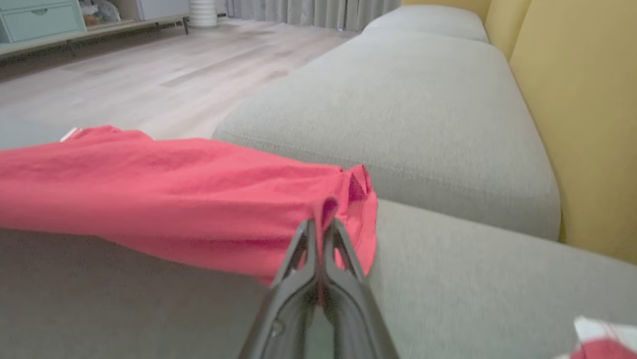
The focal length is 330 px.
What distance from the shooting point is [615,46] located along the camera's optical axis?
45.5 cm

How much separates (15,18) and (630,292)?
8.099 feet

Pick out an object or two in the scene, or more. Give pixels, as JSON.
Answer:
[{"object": "garment", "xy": [124, 192]}]

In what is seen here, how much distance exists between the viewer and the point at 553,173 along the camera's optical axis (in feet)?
1.706

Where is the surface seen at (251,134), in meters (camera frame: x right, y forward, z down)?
(-0.105, 0.519, -0.070)

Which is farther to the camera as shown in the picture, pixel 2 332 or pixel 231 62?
pixel 231 62

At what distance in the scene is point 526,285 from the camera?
0.776ft

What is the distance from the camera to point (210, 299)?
199mm

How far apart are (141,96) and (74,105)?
0.278 m

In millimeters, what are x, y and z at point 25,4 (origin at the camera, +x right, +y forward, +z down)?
(-1525, 1684, -914)

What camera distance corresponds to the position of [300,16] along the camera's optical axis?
136.53 inches

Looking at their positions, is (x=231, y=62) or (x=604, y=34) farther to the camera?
(x=231, y=62)

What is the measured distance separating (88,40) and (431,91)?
2.853 metres

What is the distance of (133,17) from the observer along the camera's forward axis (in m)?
2.389

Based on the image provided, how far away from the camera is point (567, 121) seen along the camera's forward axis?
21.21 inches

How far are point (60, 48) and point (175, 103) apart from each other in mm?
1464

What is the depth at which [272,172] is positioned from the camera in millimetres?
204

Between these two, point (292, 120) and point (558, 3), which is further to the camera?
point (558, 3)
